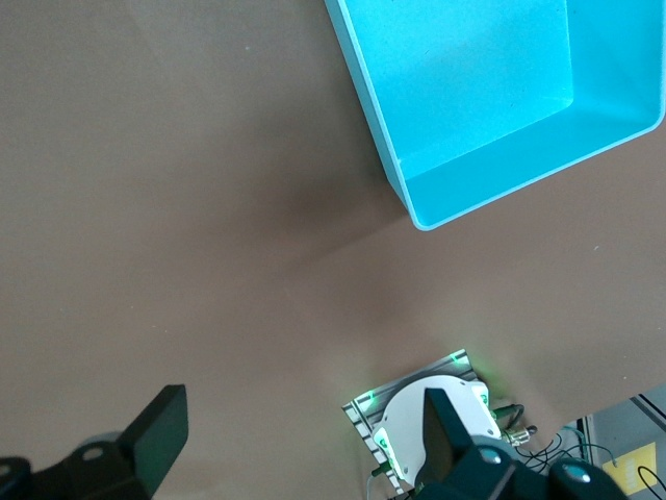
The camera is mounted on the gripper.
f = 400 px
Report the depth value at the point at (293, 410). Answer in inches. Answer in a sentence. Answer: Looking through the camera, the point at (293, 410) is about 22.5 in away.
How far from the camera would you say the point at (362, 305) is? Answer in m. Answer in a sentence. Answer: From where the picture was taken, the point at (362, 305) is about 0.509 m away.
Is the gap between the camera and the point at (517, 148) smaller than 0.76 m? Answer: yep
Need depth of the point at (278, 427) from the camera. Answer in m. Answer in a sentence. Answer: From the viewpoint of this photo, the point at (278, 427) is 0.582 m away.
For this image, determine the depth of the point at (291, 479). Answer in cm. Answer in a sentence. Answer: From where the picture was taken, the point at (291, 479) is about 64.0 cm away.
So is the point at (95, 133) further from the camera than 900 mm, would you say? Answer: nope
